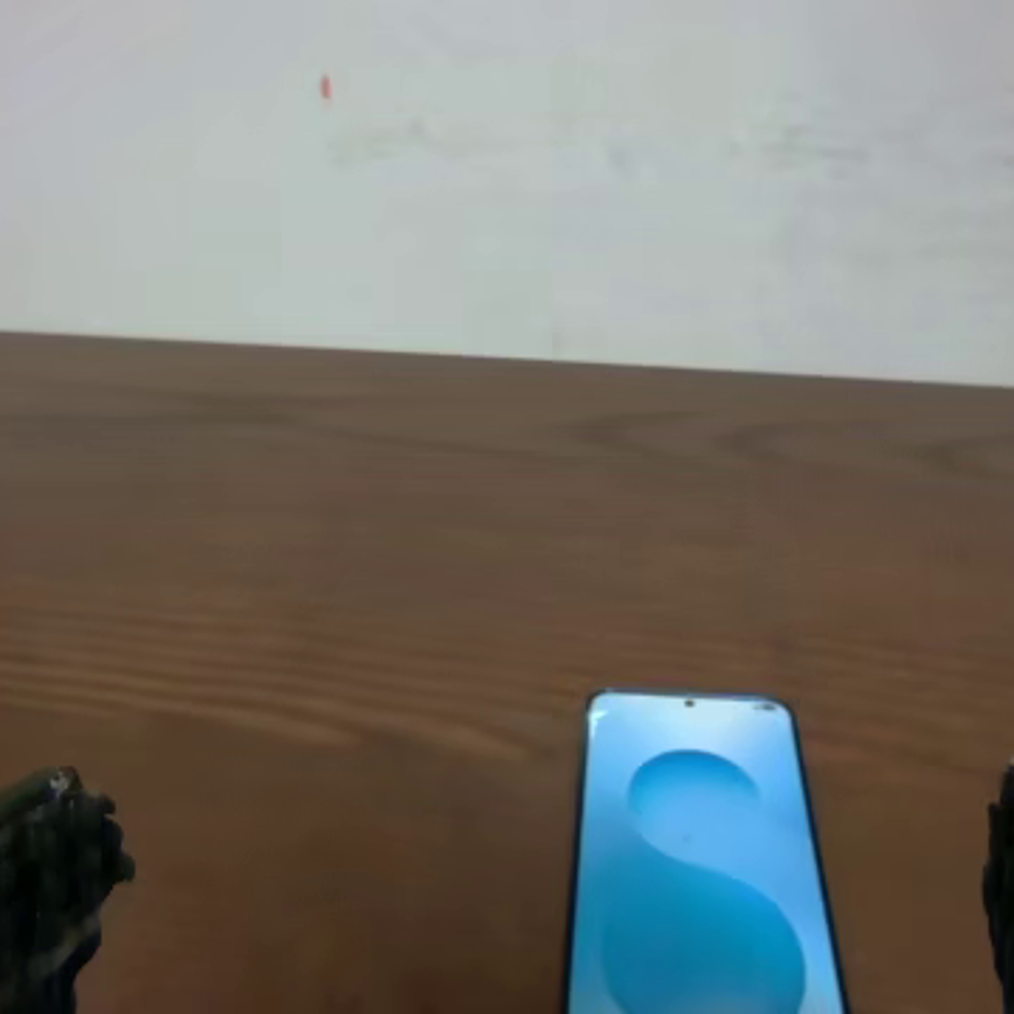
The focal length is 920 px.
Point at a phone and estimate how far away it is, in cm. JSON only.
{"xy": [699, 888], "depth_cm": 26.6}
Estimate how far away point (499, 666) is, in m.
0.36
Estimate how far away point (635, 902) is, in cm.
26.2
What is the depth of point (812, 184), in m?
0.54
